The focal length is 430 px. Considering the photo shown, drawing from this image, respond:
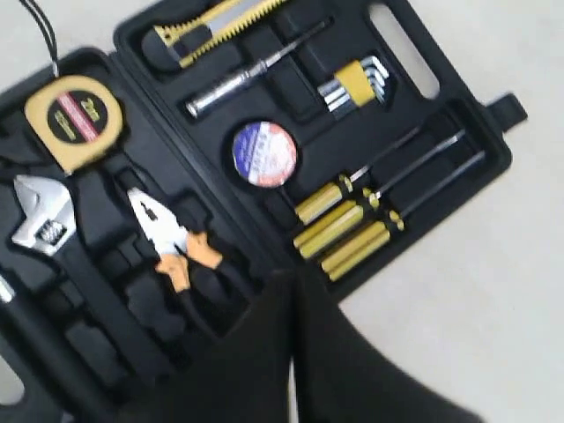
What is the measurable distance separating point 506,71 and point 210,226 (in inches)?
12.44

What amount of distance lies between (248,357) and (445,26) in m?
0.41

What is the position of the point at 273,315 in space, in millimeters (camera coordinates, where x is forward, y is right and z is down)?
(89, -2, 25)

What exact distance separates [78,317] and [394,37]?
0.33m

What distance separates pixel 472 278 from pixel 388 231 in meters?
0.10

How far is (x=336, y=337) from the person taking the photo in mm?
81

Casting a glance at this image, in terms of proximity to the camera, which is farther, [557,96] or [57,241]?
[557,96]

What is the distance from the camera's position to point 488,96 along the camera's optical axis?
0.41 meters

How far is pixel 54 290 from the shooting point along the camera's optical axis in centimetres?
31.3

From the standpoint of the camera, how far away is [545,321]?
1.334 ft

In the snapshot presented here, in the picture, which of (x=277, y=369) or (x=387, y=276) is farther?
(x=387, y=276)

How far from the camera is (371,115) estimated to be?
1.176 ft

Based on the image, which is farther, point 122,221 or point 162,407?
point 122,221

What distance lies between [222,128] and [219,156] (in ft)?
0.07

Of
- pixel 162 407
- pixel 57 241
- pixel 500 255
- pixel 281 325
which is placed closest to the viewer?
pixel 162 407

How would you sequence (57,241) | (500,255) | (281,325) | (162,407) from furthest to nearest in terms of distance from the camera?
(500,255)
(57,241)
(281,325)
(162,407)

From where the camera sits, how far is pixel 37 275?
0.999 ft

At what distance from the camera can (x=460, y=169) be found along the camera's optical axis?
1.214 ft

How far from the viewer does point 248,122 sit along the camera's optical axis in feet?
1.10

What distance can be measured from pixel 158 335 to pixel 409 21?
0.32m

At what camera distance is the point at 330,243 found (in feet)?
1.15

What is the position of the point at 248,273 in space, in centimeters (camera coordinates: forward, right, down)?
(33.6, -2.5, 6.2)

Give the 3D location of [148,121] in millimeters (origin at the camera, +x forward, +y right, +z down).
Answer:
(322, -98, -54)
